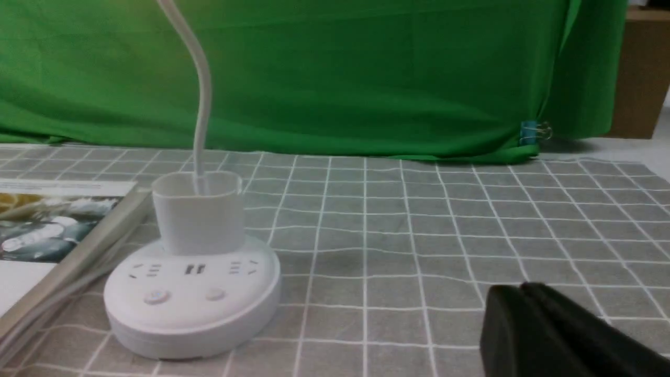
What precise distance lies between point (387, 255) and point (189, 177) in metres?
0.198

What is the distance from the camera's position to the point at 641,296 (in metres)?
0.419

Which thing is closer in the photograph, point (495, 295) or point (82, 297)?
point (495, 295)

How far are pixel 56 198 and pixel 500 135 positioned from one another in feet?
1.822

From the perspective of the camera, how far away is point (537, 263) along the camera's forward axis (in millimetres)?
457

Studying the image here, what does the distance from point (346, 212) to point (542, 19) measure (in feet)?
1.225

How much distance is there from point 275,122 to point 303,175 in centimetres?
11.9

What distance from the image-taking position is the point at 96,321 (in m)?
0.372

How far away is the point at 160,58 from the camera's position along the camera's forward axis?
0.665 metres

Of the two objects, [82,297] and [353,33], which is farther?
[353,33]

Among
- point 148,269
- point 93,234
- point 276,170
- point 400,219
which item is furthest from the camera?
point 276,170

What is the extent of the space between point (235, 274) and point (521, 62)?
1.610ft

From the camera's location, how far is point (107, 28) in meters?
0.661

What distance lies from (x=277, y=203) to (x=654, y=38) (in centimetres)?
61.3

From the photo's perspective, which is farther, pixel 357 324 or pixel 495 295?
pixel 357 324

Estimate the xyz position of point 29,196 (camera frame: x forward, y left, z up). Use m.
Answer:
(0.472, 0.303, -0.002)

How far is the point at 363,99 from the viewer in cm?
67.3

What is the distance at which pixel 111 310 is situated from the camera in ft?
1.144

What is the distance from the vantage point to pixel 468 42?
2.090 ft

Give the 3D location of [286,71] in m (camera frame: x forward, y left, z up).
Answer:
(0.664, 0.068, 0.171)

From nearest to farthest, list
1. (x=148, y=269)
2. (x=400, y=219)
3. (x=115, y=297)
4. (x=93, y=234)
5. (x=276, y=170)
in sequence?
(x=115, y=297) < (x=148, y=269) < (x=93, y=234) < (x=400, y=219) < (x=276, y=170)

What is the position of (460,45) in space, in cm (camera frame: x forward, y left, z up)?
(63.9, -16.8, 19.9)

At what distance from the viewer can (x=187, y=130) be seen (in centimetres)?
68.5
